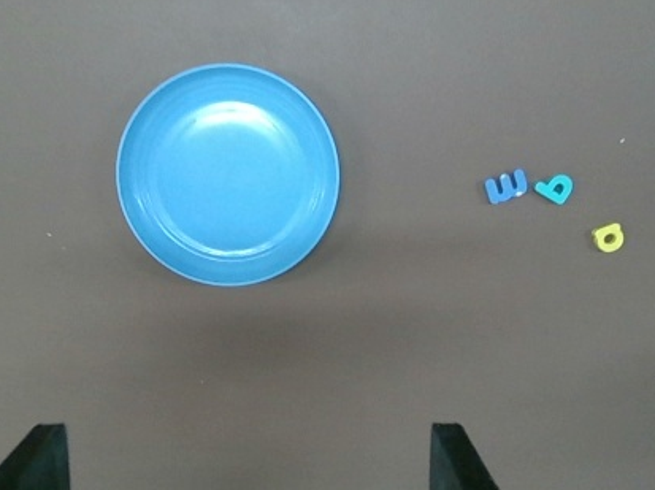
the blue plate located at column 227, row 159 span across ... 19.7 cm.
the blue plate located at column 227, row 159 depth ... 55.7 cm.
